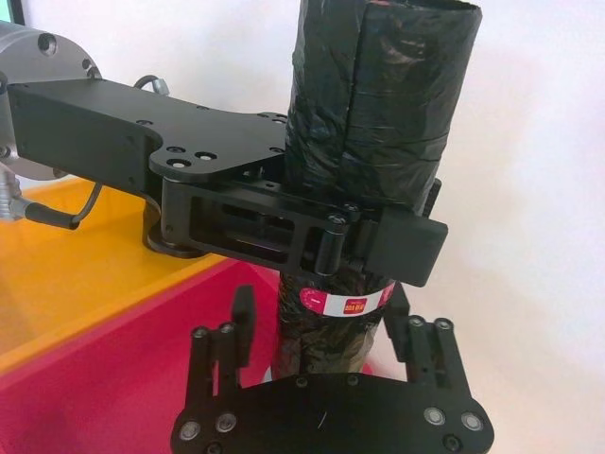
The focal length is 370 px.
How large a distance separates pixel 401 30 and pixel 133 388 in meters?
0.344

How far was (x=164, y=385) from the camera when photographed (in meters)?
0.329

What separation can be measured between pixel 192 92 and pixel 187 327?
0.239 metres

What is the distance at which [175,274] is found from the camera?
0.338 m

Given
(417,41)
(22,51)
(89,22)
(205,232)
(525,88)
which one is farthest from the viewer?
(89,22)

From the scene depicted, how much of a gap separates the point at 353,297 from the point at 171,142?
0.073 meters

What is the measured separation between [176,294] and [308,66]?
11.13 inches

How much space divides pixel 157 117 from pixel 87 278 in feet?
1.058

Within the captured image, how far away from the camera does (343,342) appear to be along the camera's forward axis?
0.135 metres

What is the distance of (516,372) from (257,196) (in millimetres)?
248

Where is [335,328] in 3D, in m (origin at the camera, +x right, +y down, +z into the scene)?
(0.011, 0.036, 0.130)

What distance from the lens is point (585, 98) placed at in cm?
17.7

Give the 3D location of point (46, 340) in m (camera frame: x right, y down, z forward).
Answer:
(-0.185, 0.082, 0.264)

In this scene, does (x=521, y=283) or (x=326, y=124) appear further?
(x=521, y=283)

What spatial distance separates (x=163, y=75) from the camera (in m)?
0.402

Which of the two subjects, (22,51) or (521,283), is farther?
(521,283)

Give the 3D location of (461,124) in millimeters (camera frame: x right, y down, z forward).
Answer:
(93, -61, 219)

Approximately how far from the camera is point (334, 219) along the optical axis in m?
0.093

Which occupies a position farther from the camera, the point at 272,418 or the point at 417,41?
the point at 272,418

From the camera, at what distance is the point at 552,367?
23.4cm

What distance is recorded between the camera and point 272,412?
0.104 m

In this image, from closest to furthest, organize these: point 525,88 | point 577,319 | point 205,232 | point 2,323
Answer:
1. point 205,232
2. point 525,88
3. point 577,319
4. point 2,323

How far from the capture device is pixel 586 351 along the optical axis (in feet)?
0.713
